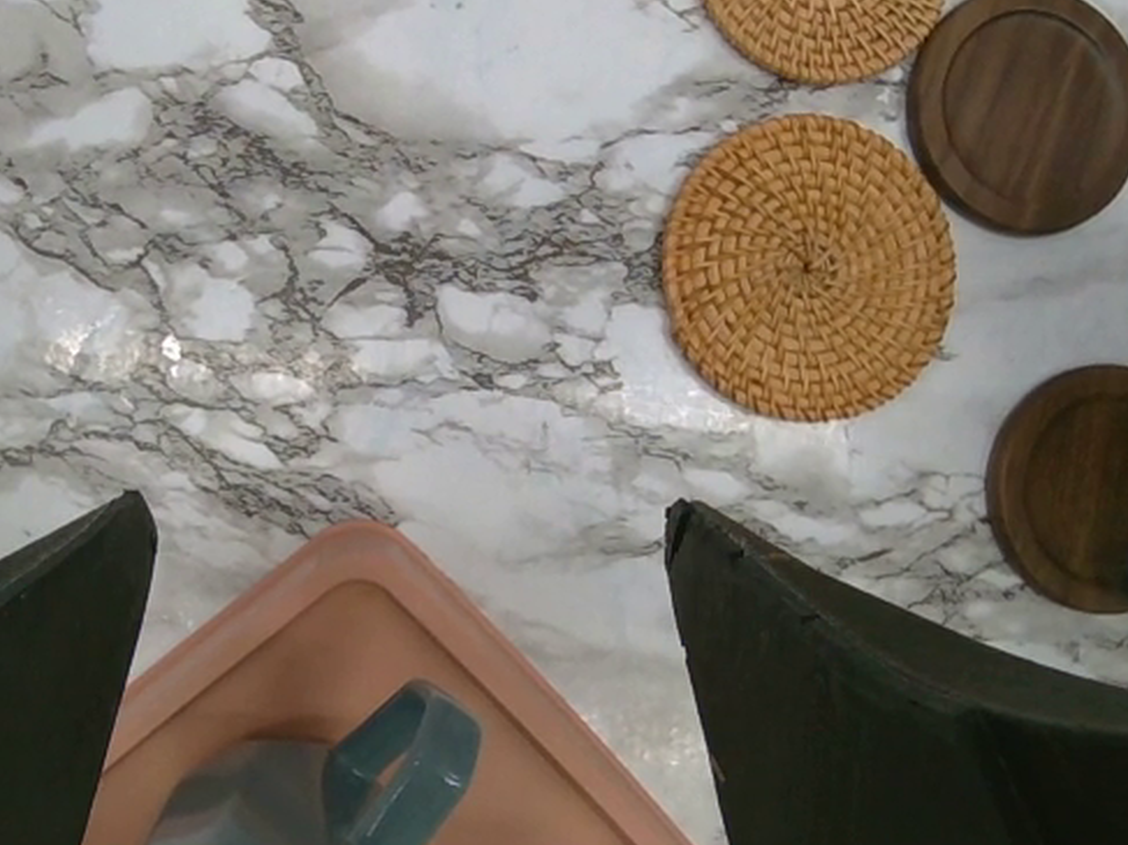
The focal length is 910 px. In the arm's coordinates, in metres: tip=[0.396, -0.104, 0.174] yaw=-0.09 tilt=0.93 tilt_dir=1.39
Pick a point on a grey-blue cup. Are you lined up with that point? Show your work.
Grey-blue cup: pixel (272, 809)
Going straight down, the gripper lands at: (372, 489)
Offset right in the picture ≈ -0.027 m
Offset up in the picture ≈ -0.070 m
Picture right, in the arm's axes = (cos(yaw), sin(yaw)) = (cos(-0.09), sin(-0.09)) = (0.996, -0.090)
Picture up, in the arm's axes = (-sin(yaw), cos(yaw)) = (0.090, 0.996)
Move = offset right × picture right + offset up × picture up = -0.027 × (0.996, -0.090) + (-0.070) × (0.090, 0.996) = (-0.033, -0.067) m
Target = tip + move = (0.396, -0.104) + (-0.033, -0.067) = (0.363, -0.171) m
Distance to move = √((-0.033)² + (-0.067)²) = 0.075 m
Lined up (within 0.02 m)? 0.075 ≥ 0.02, so no
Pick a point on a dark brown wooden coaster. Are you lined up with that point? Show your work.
Dark brown wooden coaster: pixel (1024, 86)
Going straight down, the gripper lands at: (372, 489)
Offset right in the picture ≈ 0.233 m
Offset up in the picture ≈ 0.143 m
Picture right, in the arm's axes = (cos(yaw), sin(yaw)) = (cos(-0.09), sin(-0.09)) = (0.996, -0.090)
Picture up, in the arm's axes = (-sin(yaw), cos(yaw)) = (0.090, 0.996)
Move = offset right × picture right + offset up × picture up = 0.233 × (0.996, -0.090) + 0.143 × (0.090, 0.996) = (0.245, 0.121) m
Target = tip + move = (0.396, -0.104) + (0.245, 0.121) = (0.641, 0.017) m
Distance to move = √(0.245² + 0.121²) = 0.273 m
Lined up (within 0.02 m)? 0.273 ≥ 0.02, so no
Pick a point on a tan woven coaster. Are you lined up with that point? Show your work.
Tan woven coaster: pixel (807, 253)
Going straight down, the gripper lands at: (372, 489)
Offset right in the picture ≈ 0.150 m
Offset up in the picture ≈ 0.081 m
Picture right, in the arm's axes = (cos(yaw), sin(yaw)) = (cos(-0.09), sin(-0.09)) = (0.996, -0.090)
Picture up, in the arm's axes = (-sin(yaw), cos(yaw)) = (0.090, 0.996)
Move = offset right × picture right + offset up × picture up = 0.150 × (0.996, -0.090) + 0.081 × (0.090, 0.996) = (0.157, 0.067) m
Target = tip + move = (0.396, -0.104) + (0.157, 0.067) = (0.553, -0.037) m
Distance to move = √(0.157² + 0.067²) = 0.171 m
Lined up (within 0.02 m)? 0.171 ≥ 0.02, so no
